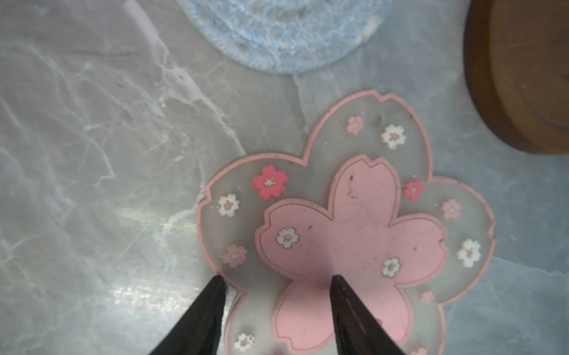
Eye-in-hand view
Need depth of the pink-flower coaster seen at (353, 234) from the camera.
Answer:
The camera depth at the pink-flower coaster seen at (353, 234) is 10.2 cm.
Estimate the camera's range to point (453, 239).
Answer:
From the look of it, point (453, 239) is 11.0 cm from the camera.
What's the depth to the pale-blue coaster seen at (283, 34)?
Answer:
From the viewpoint of this photo, the pale-blue coaster seen at (283, 34) is 8.6 cm away.
